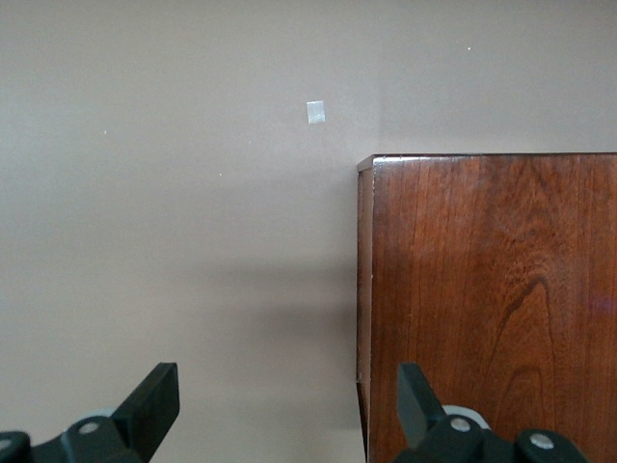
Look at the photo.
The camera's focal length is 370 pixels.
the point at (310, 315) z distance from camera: 57.4 cm
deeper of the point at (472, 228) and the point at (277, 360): the point at (277, 360)
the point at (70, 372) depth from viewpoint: 60.5 cm
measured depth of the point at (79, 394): 61.0 cm
